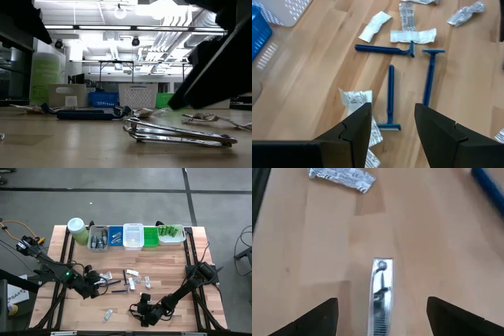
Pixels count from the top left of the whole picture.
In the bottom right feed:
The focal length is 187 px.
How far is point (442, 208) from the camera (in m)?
0.182
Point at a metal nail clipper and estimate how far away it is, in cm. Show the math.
Position in the image: (379, 312)
Endpoints: (368, 316), (390, 317)
Span in the image = sqrt((390 - 368)^2 + (317 - 316)^2) = 22 px
True span: about 1.4 cm
Depth = focal length * true span / span in the image = 187 * 1.4 / 22 = 11.9 cm
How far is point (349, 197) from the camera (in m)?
0.199
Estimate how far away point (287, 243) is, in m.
0.175
